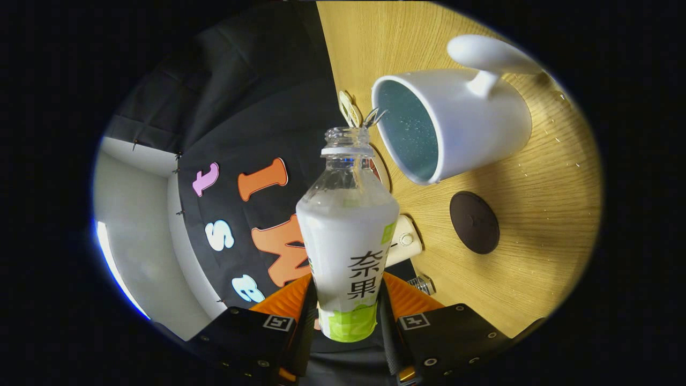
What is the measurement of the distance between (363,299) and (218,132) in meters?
1.324

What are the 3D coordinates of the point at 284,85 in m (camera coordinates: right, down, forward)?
(-0.391, -0.825, 0.824)

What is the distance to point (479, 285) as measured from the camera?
0.716ft

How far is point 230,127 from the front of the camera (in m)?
0.860

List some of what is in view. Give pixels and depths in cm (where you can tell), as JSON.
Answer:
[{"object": "clear plastic bottle", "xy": [347, 236]}, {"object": "dark round coaster", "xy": [474, 222], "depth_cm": 20.6}, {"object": "white mug", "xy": [455, 120]}, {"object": "wooden table", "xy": [536, 177]}]

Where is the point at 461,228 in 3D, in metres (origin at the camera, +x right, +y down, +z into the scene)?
(0.186, 0.054, 0.240)

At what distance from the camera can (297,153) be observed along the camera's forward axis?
77.4 centimetres

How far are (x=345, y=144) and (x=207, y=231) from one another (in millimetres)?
1137

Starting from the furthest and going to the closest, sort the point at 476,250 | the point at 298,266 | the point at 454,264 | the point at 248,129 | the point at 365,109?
the point at 248,129 > the point at 298,266 > the point at 365,109 > the point at 454,264 > the point at 476,250

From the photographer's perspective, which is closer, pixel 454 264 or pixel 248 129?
pixel 454 264

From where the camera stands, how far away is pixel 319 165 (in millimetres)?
750

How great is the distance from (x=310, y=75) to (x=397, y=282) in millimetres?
1228

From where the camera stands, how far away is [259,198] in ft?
2.508

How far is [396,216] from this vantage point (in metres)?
0.092

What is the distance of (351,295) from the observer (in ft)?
0.328

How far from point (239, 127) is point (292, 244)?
85.8cm

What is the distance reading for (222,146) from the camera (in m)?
0.855

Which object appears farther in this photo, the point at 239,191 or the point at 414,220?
the point at 239,191
